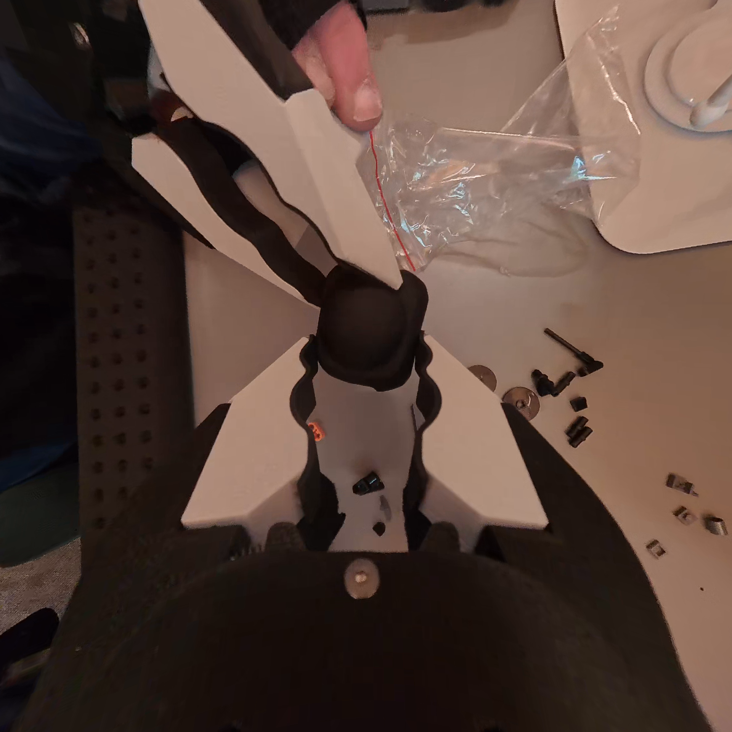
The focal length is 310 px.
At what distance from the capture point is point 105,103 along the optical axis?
0.10 metres

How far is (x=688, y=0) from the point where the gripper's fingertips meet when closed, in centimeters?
32.9

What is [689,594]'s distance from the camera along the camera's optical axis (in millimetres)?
188

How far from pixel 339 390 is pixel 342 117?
168mm

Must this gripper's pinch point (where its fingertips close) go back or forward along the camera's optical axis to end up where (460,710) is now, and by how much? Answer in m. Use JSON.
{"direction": "back", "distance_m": 0.115}

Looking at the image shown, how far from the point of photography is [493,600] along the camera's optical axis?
0.154 ft

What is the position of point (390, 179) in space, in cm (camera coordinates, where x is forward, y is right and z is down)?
(24.4, 2.0, -14.8)

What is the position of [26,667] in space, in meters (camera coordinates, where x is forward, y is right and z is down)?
(0.189, -0.209, 0.186)

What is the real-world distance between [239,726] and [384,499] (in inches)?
7.79

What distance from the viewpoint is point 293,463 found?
7.3cm

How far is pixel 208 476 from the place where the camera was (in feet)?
0.23

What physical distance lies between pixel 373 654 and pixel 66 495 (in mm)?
511

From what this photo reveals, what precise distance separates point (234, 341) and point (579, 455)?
0.889 feet

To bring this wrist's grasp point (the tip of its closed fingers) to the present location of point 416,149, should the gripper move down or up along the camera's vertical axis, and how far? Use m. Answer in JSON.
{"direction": "up", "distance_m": 0.156}

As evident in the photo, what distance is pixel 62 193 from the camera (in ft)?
0.92

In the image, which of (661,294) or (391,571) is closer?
(391,571)

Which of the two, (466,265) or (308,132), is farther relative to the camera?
(466,265)

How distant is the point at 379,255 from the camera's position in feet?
0.36

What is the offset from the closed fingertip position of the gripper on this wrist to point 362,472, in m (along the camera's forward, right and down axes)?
(0.078, -0.003, 0.095)

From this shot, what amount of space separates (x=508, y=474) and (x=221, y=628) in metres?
0.06

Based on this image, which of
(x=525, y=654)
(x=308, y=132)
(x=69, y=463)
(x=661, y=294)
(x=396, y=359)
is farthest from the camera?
(x=69, y=463)

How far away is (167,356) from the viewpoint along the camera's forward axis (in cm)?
25.0

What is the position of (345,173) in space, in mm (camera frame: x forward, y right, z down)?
(94, -6, -59)

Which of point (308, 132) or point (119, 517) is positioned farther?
point (308, 132)

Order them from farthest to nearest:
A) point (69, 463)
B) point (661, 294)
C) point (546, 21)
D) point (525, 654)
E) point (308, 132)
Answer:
point (69, 463), point (546, 21), point (661, 294), point (308, 132), point (525, 654)

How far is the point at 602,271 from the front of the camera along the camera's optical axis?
0.21 metres

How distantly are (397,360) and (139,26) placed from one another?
13.2cm
